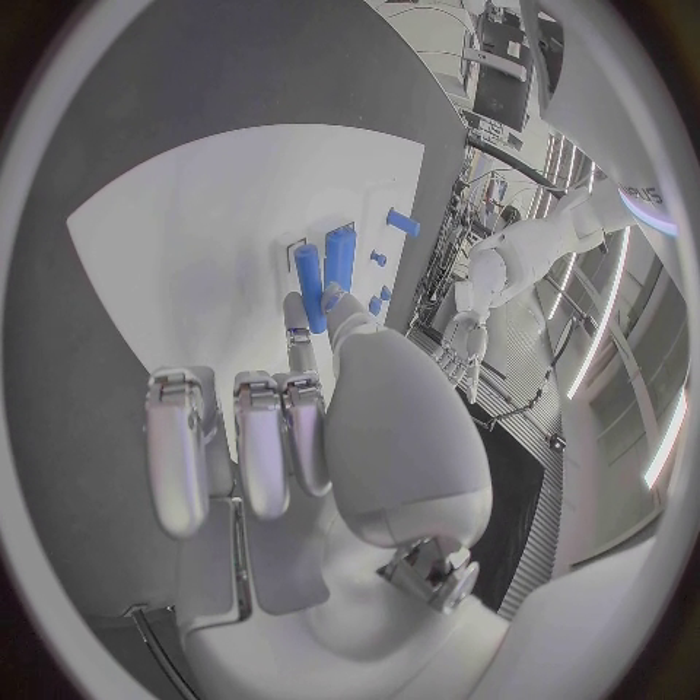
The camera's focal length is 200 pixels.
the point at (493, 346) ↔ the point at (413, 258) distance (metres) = 0.53
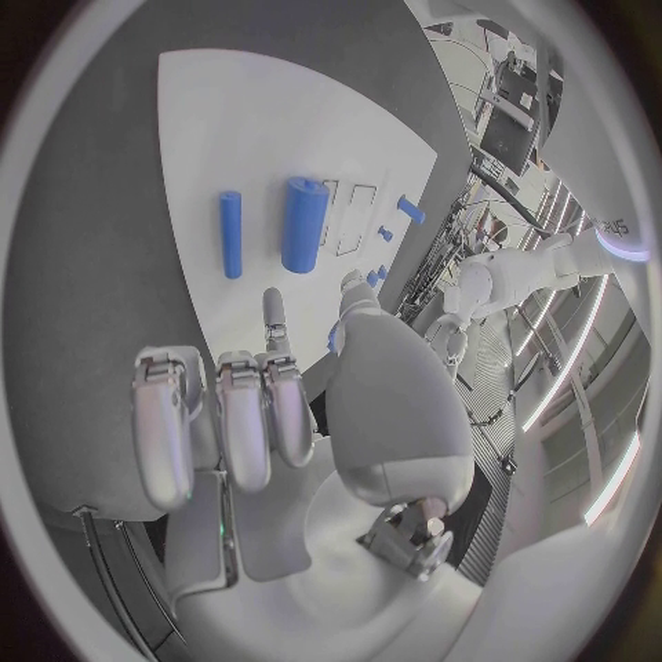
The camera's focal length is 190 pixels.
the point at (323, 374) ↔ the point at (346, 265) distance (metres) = 0.37
